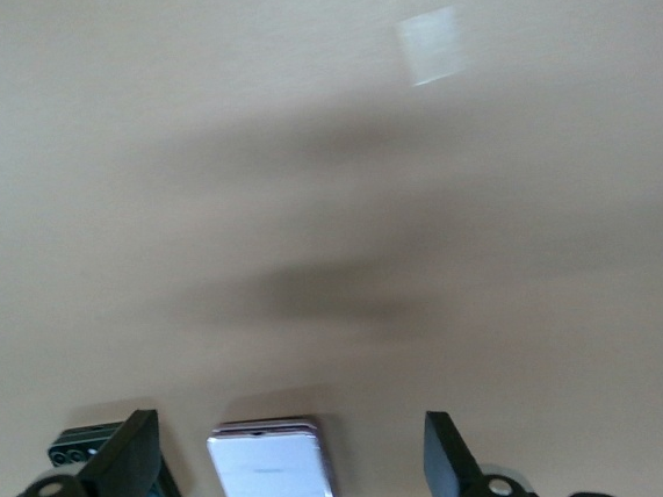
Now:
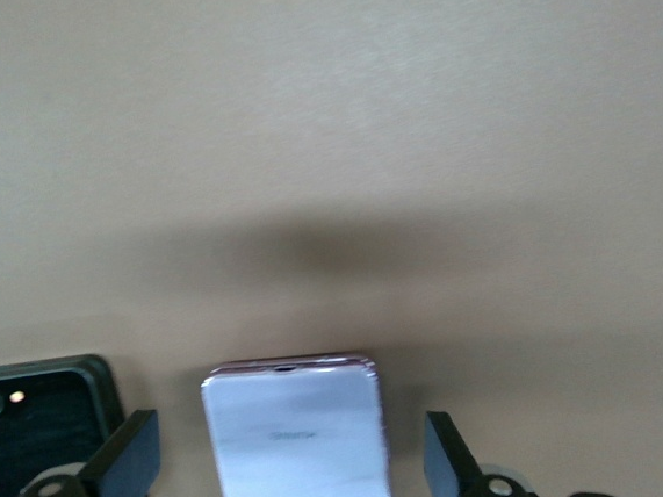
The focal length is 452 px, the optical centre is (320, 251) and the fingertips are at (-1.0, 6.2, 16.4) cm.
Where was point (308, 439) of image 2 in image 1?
[278, 473]
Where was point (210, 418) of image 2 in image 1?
[215, 461]
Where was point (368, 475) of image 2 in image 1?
[317, 491]
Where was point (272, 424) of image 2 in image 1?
[254, 465]
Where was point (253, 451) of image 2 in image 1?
[244, 479]
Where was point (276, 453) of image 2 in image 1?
[260, 482]
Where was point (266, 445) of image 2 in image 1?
[252, 476]
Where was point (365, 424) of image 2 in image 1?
[312, 465]
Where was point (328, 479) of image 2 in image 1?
[293, 494]
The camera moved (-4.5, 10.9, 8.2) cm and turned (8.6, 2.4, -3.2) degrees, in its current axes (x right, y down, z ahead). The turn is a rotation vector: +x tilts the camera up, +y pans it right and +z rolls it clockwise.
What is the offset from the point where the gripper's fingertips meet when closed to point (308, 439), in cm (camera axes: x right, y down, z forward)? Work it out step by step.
Same point in image 1: (278, 473)
Lens distortion: small
Corrected for the turn = (278, 473) rotated by (-8.6, -2.4, 3.2) degrees = (238, 563)
Shift in y = 563 - 439 = 124 px
Pixels from centre = 563 - 251 = 312 px
Depth = (focal length · move down - pixels from centre · move ahead) / shift = (452 · 10.9 - 312 · 8.2) / 124 = (4926.8 - 2558.4) / 124 = 2368.4 / 124 = 19.1 cm
Right of the camera = (x - centre x) · depth / focal length = (308 - 320) · 19.1 / 452 = -0.5 cm
Down from the camera = (y - centre y) · depth / focal length = (439 - 251) · 19.1 / 452 = 7.9 cm
Offset = (right, down, depth) - fingertips = (-0.5, 7.9, 19.1) - (-1.0, 6.2, 16.4) = (0.5, 1.7, 2.7) cm
If I closed now, would that point be between the fingertips? no
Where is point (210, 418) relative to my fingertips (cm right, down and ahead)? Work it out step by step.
Same point in image 1: (215, 461)
Lens distortion: small
Corrected for the turn = (215, 461) rotated by (-8.6, -2.4, 3.2) degrees = (170, 546)
Shift in y = 546 - 418 = 128 px
Pixels from centre = 546 - 251 = 295 px
Depth = (focal length · move down - pixels from centre · move ahead) / shift = (452 · 10.9 - 295 · 8.2) / 128 = (4926.8 - 2419) / 128 = 2507.8 / 128 = 19.6 cm
Right of the camera = (x - centre x) · depth / focal length = (210 - 320) · 19.6 / 452 = -4.8 cm
Down from the camera = (y - centre y) · depth / focal length = (418 - 251) · 19.6 / 452 = 7.2 cm
Offset = (right, down, depth) - fingertips = (-4.8, 7.2, 19.6) - (-1.0, 6.2, 16.4) = (-3.8, 1.0, 3.2) cm
If I closed now, would that point be between the fingertips? no
